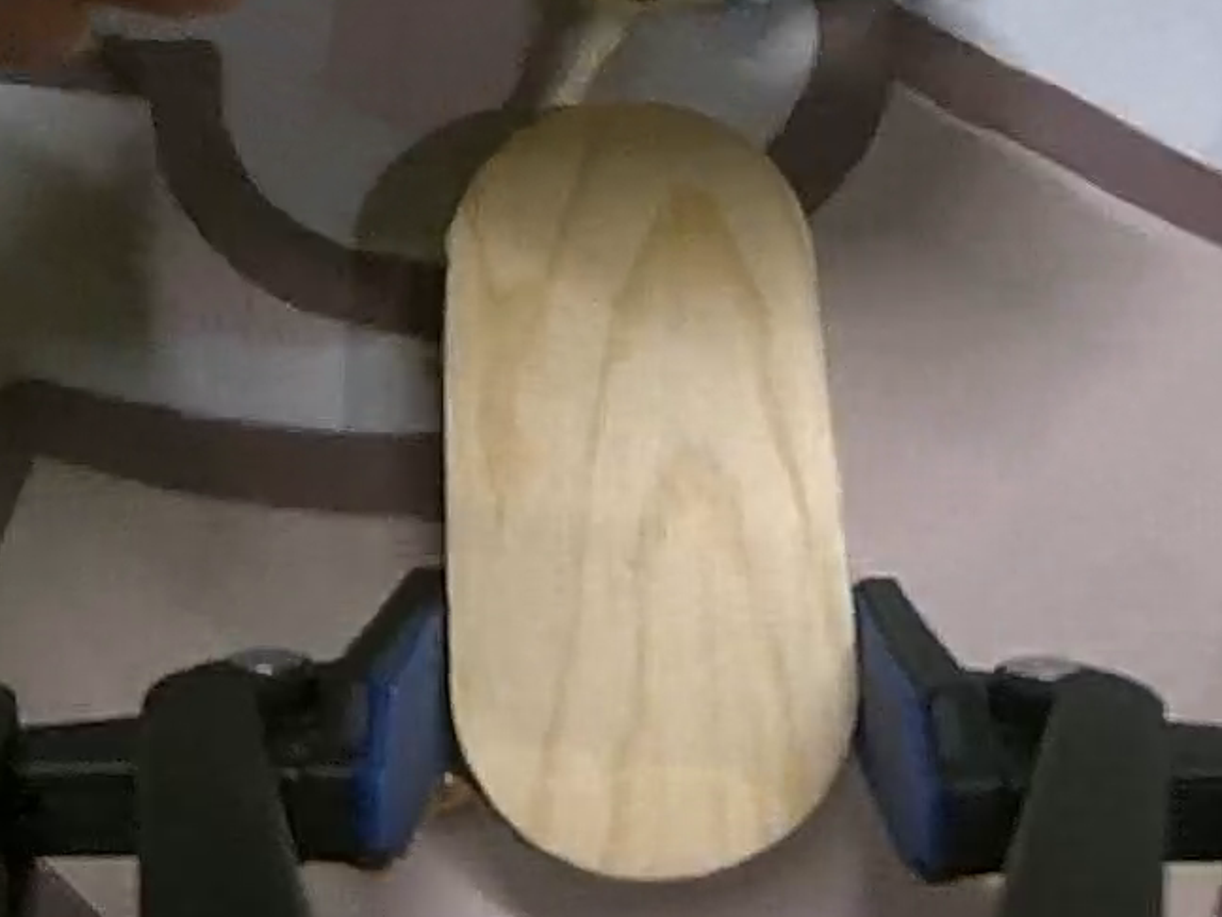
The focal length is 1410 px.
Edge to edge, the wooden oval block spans 3.9 centimetres.
